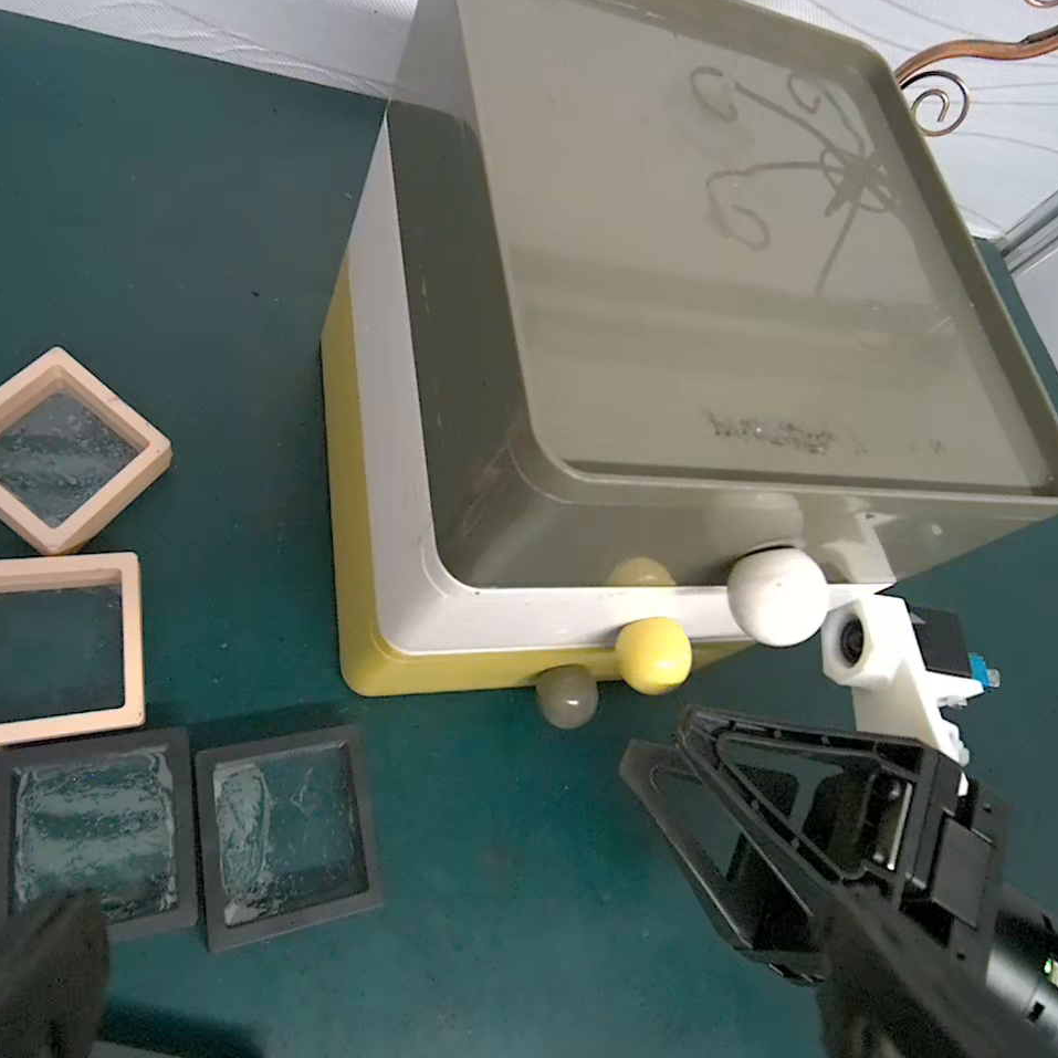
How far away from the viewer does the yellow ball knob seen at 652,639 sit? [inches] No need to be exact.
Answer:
Roughly 11 inches.
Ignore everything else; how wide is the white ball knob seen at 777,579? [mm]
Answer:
Roughly 29 millimeters.
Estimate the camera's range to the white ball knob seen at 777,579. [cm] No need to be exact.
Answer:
Roughly 23 centimeters.
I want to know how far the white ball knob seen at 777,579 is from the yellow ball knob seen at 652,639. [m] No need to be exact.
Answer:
Roughly 0.07 meters.
